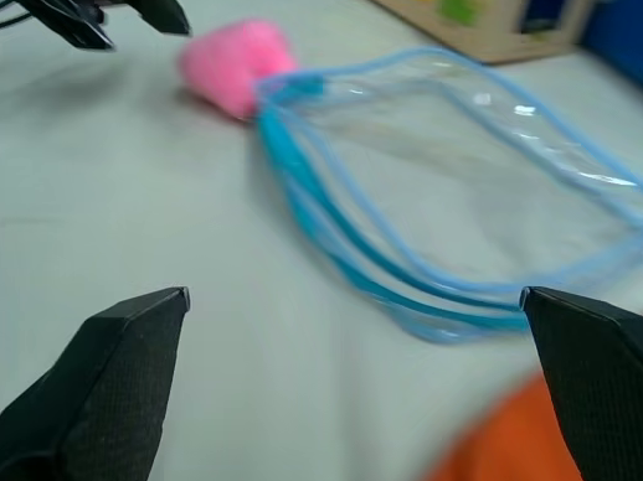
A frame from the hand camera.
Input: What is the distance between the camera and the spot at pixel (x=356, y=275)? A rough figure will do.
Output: about 10 inches
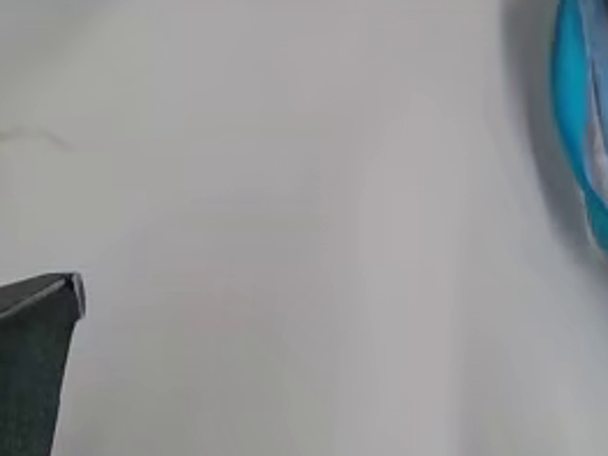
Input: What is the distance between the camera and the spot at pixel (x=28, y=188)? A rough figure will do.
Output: about 9 inches
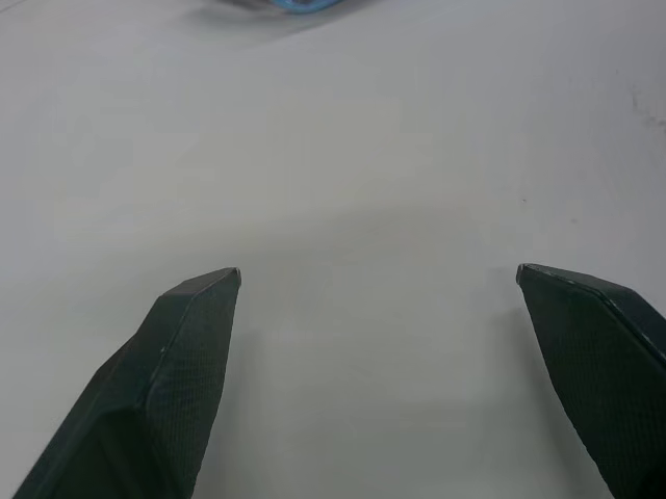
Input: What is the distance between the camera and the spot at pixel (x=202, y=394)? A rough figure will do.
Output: about 3 inches
